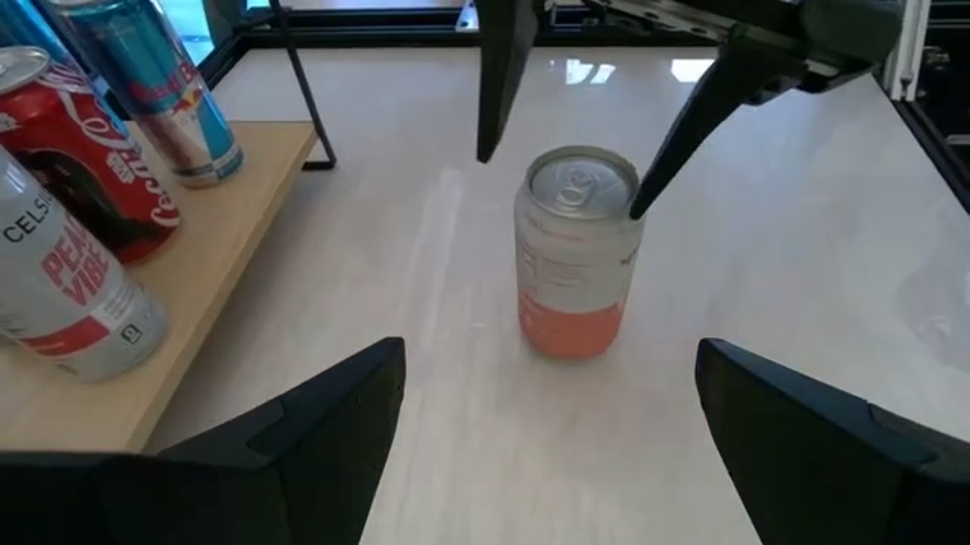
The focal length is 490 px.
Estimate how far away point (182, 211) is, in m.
0.356
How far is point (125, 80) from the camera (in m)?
0.303
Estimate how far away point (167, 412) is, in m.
0.303
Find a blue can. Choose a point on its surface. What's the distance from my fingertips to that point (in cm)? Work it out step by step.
Where the fingertips would meet: at (534, 363), depth: about 11.0 cm
Blue can: at (118, 29), depth: about 28.4 cm
Forward = object depth - fingertip depth = 28.4 - 11.0 = 17.4 cm
Right of the fingertips: about -22.6 cm
Down from the fingertips: about -16.5 cm
Total distance = sqrt(forward^2 + right^2 + down^2) = sqrt(17.4^2 + (-22.6)^2 + (-16.5)^2) = 33.0 cm
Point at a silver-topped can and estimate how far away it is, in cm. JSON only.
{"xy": [79, 312], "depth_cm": 23.2}
